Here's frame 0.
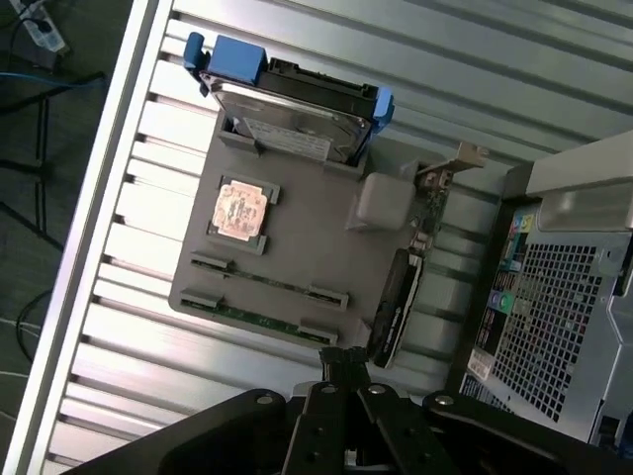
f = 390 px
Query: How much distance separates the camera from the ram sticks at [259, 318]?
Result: 354 mm
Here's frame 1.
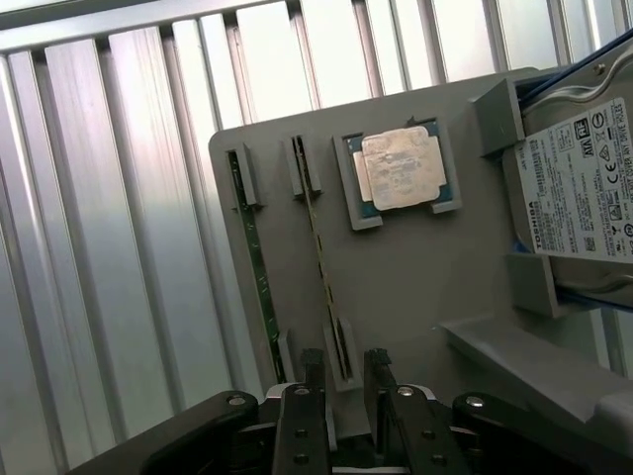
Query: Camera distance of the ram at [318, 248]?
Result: 226 mm
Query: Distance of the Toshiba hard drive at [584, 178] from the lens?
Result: 164 mm
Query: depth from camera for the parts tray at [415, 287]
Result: 234 mm
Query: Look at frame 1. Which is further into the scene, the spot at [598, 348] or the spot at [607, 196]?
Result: The spot at [598, 348]
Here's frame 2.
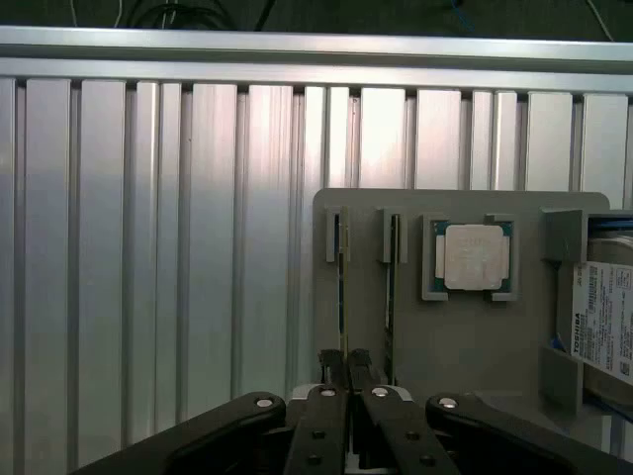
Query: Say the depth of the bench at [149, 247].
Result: 279 mm
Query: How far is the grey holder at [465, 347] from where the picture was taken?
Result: 271 mm
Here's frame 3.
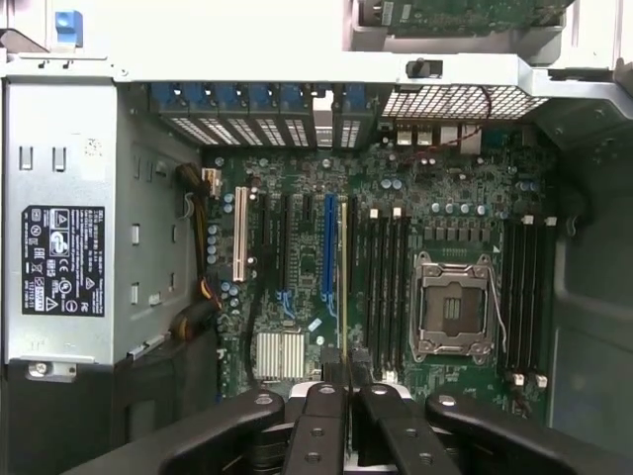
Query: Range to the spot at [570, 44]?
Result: 369 mm
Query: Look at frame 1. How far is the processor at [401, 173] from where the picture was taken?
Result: 220 mm
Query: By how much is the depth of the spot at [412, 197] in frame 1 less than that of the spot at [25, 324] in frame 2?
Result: 59 mm
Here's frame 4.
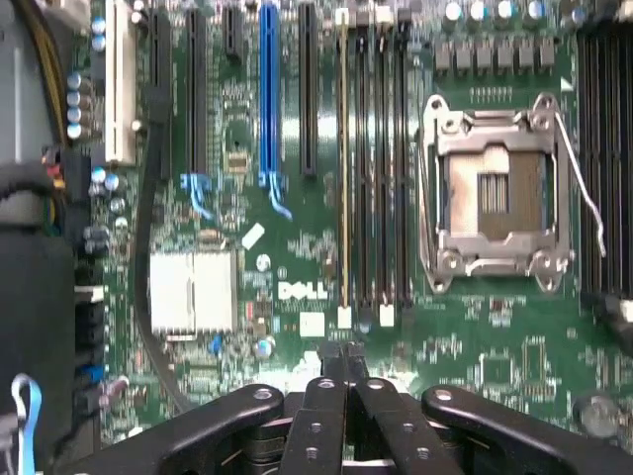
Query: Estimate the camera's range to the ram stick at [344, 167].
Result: 205 mm
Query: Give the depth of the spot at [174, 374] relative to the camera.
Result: 213 mm
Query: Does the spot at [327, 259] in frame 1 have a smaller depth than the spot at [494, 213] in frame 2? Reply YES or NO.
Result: YES
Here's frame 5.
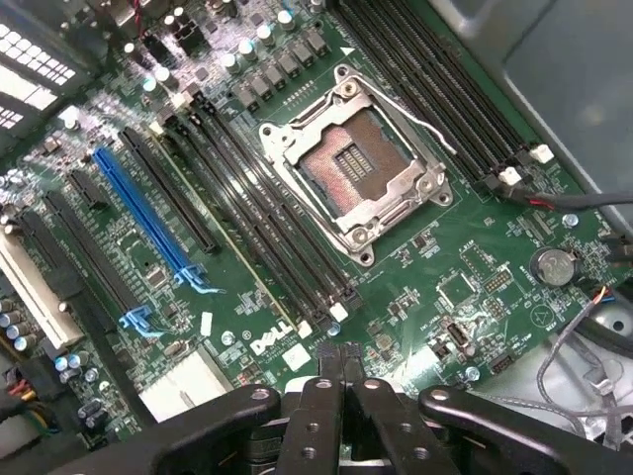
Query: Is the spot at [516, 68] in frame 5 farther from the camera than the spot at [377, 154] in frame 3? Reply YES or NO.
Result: NO
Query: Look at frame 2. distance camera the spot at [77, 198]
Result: 281 mm
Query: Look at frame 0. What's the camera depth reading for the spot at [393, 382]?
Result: 373 mm
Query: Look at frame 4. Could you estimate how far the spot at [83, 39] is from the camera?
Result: 218 mm
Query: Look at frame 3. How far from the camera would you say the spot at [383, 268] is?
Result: 360 mm
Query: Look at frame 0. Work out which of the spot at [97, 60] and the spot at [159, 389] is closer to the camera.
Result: The spot at [159, 389]
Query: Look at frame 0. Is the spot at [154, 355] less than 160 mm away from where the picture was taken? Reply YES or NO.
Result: NO
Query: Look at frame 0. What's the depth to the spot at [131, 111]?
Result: 366 mm
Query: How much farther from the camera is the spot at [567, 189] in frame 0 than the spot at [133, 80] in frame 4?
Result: 57 mm
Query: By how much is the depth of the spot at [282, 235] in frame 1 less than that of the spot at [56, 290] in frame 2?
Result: 47 mm
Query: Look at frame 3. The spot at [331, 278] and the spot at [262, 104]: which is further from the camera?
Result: The spot at [331, 278]
